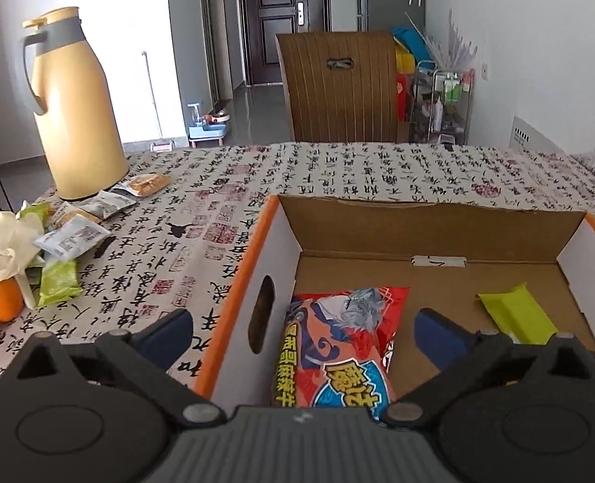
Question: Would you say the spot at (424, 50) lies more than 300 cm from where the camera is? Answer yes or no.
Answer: no

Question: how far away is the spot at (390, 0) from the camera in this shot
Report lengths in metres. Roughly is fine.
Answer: 2.25 m

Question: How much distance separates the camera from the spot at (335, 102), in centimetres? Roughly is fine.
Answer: 103 cm

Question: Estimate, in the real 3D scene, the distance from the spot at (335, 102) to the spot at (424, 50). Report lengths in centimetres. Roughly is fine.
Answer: 161 cm

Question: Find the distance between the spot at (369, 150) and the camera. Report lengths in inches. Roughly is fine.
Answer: 22 in

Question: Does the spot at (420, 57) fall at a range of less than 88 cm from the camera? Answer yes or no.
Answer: no

